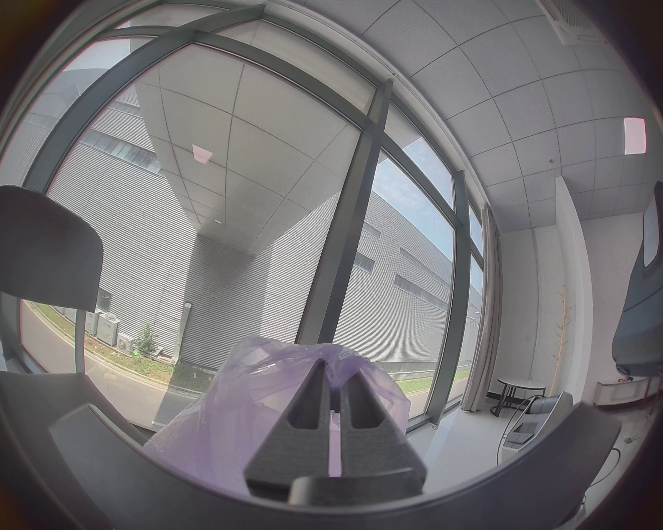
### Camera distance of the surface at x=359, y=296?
Around 91.0 centimetres.

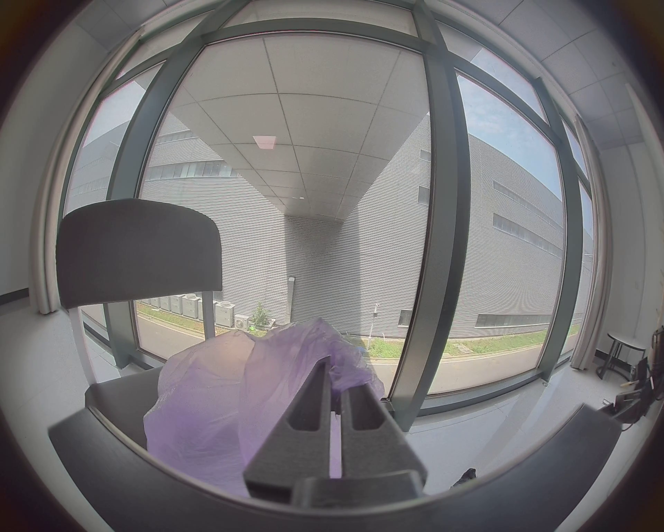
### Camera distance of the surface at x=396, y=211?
Around 72.5 centimetres.

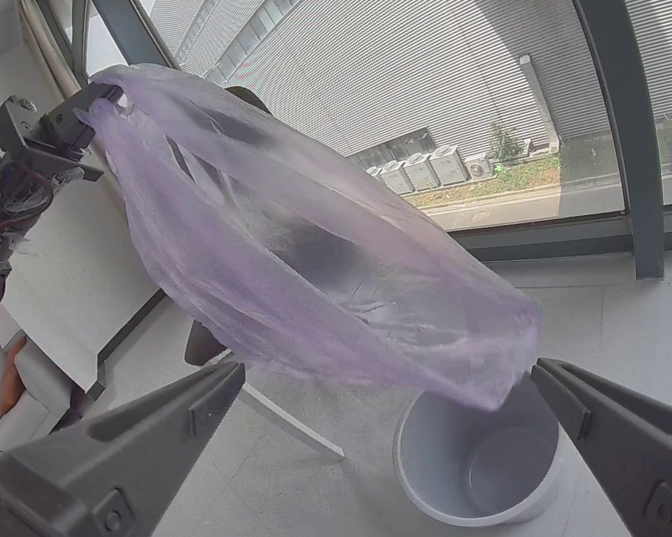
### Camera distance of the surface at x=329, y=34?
Around 67.4 centimetres.

